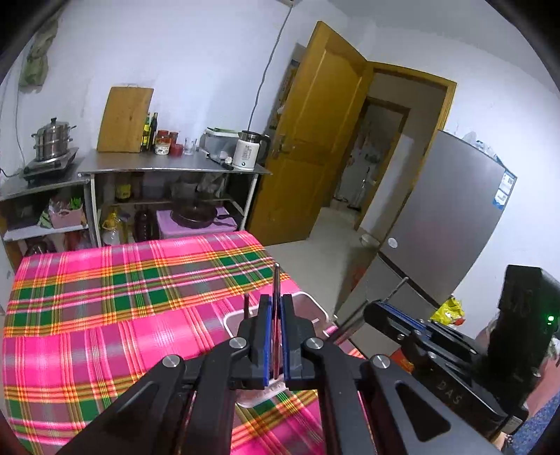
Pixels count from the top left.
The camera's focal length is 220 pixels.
Input: Judging by depth only, is the grey fridge at [445, 228] nearer to the viewer than the yellow door at [315, 140]? Return a boolean.
Output: true
Input: How distant is the white utensil bin at [308, 305] from the yellow door at [315, 140], in centimeters?
Output: 157 cm
Input: How far away from the viewer does point [340, 156] sit, in centimeters?
Output: 188 cm
Input: Report the depth value at point [254, 171]. Measure in centimeters.
Output: 130 cm
Input: what is distance between the grey fridge at [445, 228] and point [254, 171]
Measure in centimeters.
Output: 114 cm
Input: Could you work out the distance between point [319, 114] and point [363, 147], in centimeters?
Output: 241 cm
Input: Not the pixel distance, the real one: how far is point [397, 78] from point [340, 156], in centimeters?
Output: 188 cm
